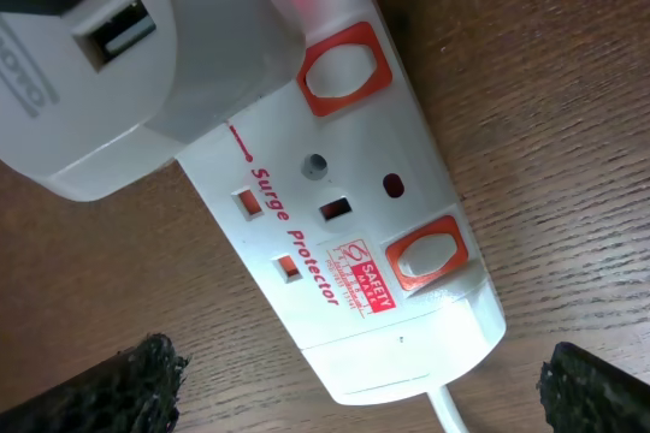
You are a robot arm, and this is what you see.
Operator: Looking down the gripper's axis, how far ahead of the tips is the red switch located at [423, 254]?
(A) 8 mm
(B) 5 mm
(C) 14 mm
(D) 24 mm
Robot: D
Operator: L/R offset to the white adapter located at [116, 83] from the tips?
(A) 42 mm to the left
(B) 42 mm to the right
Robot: A
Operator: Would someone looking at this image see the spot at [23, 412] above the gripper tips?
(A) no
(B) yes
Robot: A
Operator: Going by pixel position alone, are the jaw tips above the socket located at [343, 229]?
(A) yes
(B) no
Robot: B
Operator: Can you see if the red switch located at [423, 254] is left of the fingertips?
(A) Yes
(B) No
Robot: B
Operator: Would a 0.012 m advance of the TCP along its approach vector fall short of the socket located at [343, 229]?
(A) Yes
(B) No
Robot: A
